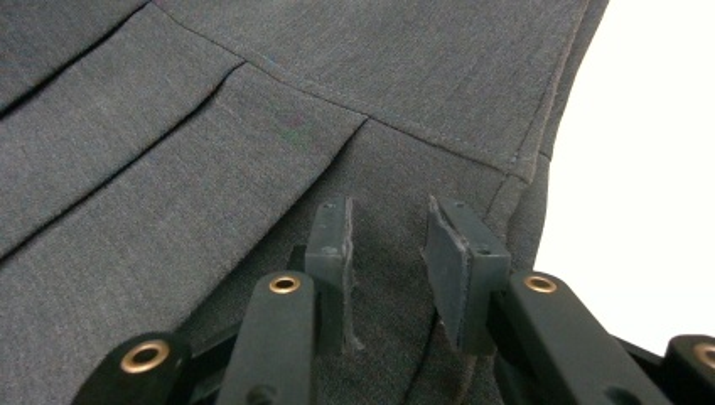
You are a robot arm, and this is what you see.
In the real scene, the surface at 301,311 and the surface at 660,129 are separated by 14.5 cm, point to point.
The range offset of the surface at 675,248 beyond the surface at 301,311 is 5.1 cm.
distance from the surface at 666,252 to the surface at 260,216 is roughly 12.5 cm
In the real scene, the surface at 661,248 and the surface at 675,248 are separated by 0.4 cm, point to point.
